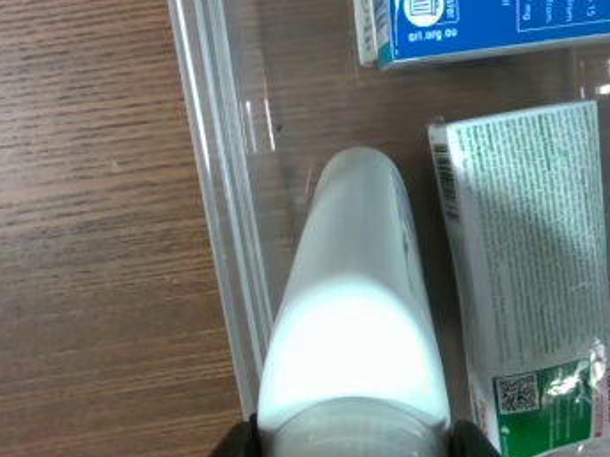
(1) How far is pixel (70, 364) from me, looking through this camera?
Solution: It's 0.219 metres away.
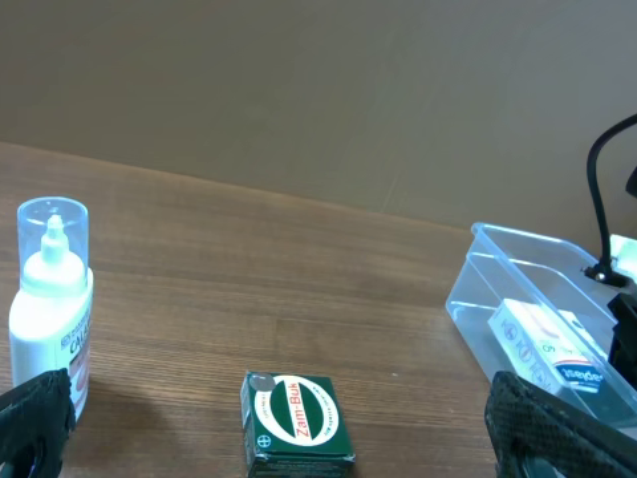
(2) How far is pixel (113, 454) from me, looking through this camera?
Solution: It's 0.238 metres away.
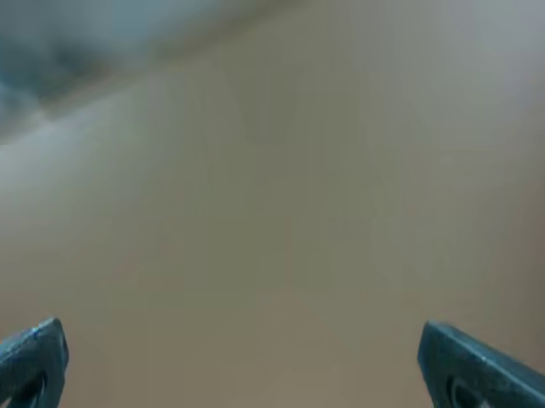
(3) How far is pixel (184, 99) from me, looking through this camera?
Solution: It's 0.464 metres away.
